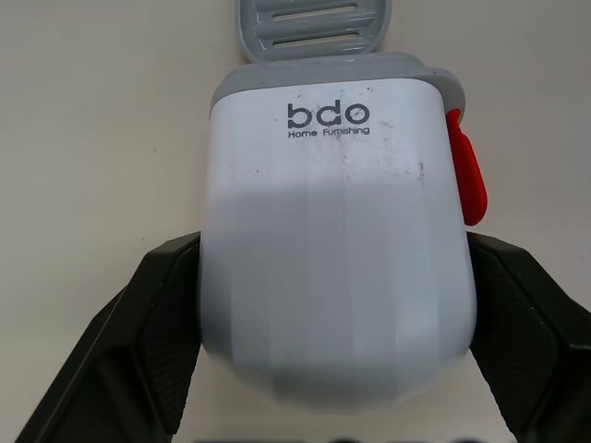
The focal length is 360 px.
1. For the surface at (461,97) and the surface at (454,362), whose distance to the camera is larger? Tell me briefly.
The surface at (461,97) is further.
2. From where this photo was taken, how far away is the surface at (246,277)? Tell me briefly.
The camera is 2.9 inches from the surface at (246,277).
3. Can you estimate how far the surface at (252,80) is from the surface at (246,277)? Tell me briefly.
Just about 2.0 inches.
4. Let me know the depth of the surface at (252,80). Tell me briefly.
3.6 inches.
5. The surface at (259,89) is how far from the camera? Tell me briefly.
The surface at (259,89) sits about 3.6 inches away.
